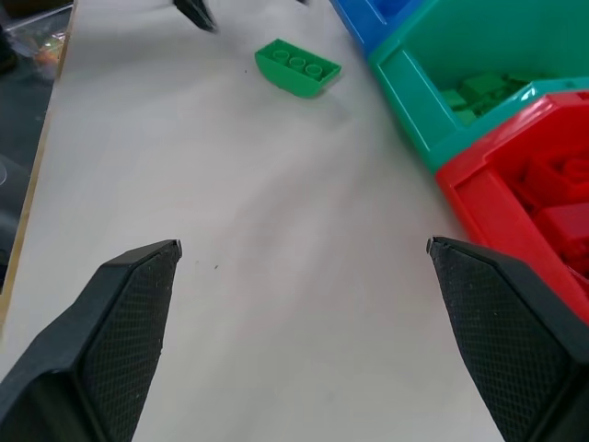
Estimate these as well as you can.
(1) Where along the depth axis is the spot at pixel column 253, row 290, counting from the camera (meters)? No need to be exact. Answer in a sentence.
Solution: That's 0.20m.
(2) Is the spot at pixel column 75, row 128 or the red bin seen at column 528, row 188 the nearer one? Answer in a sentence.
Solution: The red bin seen at column 528, row 188 is nearer the lens.
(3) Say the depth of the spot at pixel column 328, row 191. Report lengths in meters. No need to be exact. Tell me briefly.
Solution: About 0.25m from the camera.
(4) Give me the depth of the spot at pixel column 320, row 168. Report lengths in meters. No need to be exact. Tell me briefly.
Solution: 0.26m or so.
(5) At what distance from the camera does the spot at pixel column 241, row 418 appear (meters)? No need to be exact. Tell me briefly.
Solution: 0.16m from the camera.
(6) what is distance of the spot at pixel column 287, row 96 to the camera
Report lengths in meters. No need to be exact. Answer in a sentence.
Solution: It's roughly 0.31m from the lens.
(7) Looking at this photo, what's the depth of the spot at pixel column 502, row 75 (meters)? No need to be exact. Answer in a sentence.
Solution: I'd say 0.29m.
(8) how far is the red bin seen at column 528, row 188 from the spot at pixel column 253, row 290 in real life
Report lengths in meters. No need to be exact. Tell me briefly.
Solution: Looks like 0.16m.
